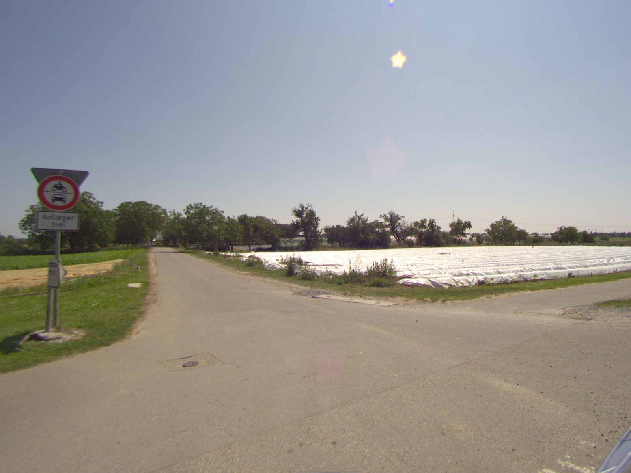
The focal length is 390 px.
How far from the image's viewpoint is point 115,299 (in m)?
11.1

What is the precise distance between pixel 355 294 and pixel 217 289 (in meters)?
4.61

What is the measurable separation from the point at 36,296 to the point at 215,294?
652 cm

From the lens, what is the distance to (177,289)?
13.3 m

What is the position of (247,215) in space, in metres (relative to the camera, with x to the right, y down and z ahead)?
(-12.61, -3.76, 72.65)

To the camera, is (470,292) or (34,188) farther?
(470,292)

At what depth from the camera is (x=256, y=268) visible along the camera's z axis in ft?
77.4

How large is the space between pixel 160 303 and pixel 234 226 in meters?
59.5

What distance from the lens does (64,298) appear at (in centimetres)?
1220

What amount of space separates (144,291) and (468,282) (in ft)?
41.2

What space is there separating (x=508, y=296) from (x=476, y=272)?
31.2ft

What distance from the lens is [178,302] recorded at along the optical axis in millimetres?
10438

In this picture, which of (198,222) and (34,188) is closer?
(34,188)

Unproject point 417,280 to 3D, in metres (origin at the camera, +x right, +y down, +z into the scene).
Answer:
(3.93, 1.63, 15.01)

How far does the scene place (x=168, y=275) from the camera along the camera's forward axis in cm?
1920

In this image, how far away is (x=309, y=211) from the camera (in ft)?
258

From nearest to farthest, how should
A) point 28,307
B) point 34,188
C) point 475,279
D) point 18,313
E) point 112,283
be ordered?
point 34,188, point 18,313, point 28,307, point 112,283, point 475,279

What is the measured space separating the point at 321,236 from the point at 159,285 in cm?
6537

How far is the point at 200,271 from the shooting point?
71.6ft

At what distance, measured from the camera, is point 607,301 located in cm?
914

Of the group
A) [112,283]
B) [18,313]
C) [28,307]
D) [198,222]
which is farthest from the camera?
[198,222]

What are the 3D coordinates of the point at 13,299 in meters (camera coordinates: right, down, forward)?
(-9.79, 1.98, 13.11)
